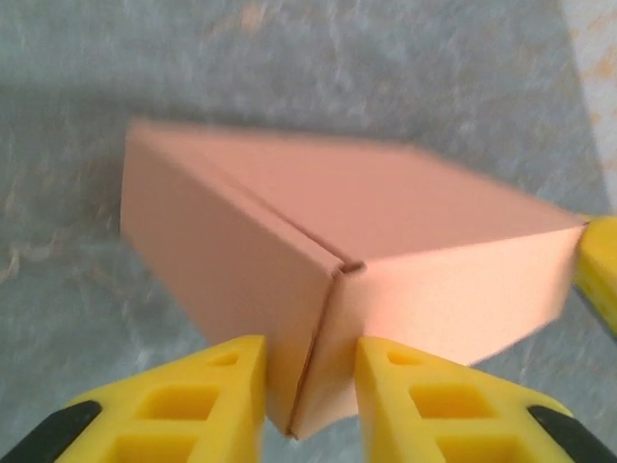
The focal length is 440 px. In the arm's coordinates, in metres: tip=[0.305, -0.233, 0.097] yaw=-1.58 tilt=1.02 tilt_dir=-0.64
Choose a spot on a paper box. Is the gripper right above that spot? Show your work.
Paper box: pixel (314, 243)
Going straight down, the gripper lands at: (313, 357)
Gap right in the image: about -0.007 m
Gap up in the image: about 0.022 m
Image right, in the arm's axes = (cos(yaw), sin(yaw)) = (cos(-1.58), sin(-1.58)) = (-0.009, -1.000)
Image up, in the arm's axes = (-sin(yaw), cos(yaw)) = (1.000, -0.009)
Move = gap right * image right + gap up * image up = -0.007 * (-0.009, -1.000) + 0.022 * (1.000, -0.009) = (0.022, 0.007) m
New position = tip + move = (0.305, -0.233) + (0.022, 0.007) = (0.327, -0.226) m
Length of the move = sqrt(0.022^2 + 0.007^2) = 0.023 m
Lined up (within 0.02 m)? 0.023 >= 0.02, so no
